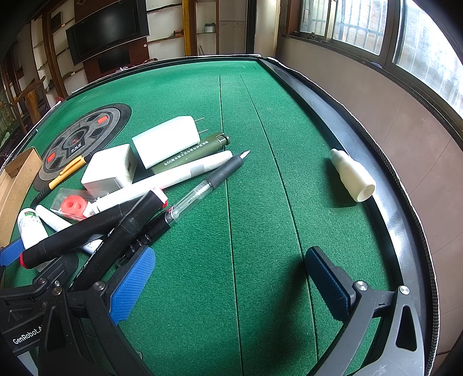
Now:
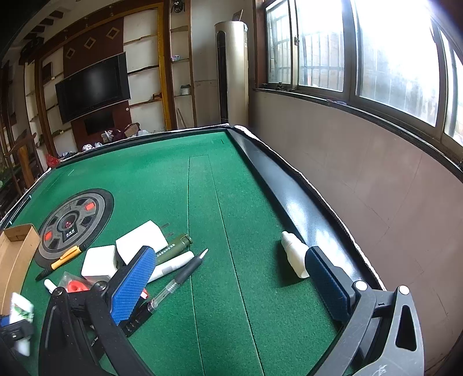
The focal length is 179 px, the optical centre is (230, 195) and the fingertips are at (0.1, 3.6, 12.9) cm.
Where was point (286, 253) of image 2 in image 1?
[337, 172]
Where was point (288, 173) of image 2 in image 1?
[328, 103]
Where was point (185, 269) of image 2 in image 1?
[221, 170]
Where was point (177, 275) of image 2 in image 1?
[210, 176]
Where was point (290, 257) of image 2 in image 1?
[343, 175]
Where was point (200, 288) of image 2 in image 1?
[239, 196]
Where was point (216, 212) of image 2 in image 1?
[255, 120]
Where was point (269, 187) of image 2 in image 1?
[312, 108]
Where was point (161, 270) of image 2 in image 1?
[189, 169]
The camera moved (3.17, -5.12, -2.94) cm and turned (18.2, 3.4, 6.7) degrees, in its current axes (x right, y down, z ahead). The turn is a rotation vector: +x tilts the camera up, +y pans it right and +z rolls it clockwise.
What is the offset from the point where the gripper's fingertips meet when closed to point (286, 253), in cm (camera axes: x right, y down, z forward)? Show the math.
Same point in image 1: (337, 172)
Lens distortion: too large to triangulate
Depth ≈ 19.3 cm
Right of the camera ≈ 6.5 cm
Down from the camera ≈ 6.9 cm
Offset = (right, down, depth) - fingertips = (6.5, 6.9, 19.3) - (0.1, 3.6, 12.9) = (6.4, 3.3, 6.4) cm
Between the fingers? no
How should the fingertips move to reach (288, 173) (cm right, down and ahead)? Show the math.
Same point in image 1: (328, 103)
Lens distortion: too large to triangulate
Depth ≈ 33.1 cm
Right of the camera ≈ 11.2 cm
Down from the camera ≈ -4.2 cm
Offset = (right, down, depth) - fingertips = (11.2, -4.2, 33.1) - (0.1, 3.6, 12.9) = (11.1, -7.8, 20.2) cm
Between the fingers? no
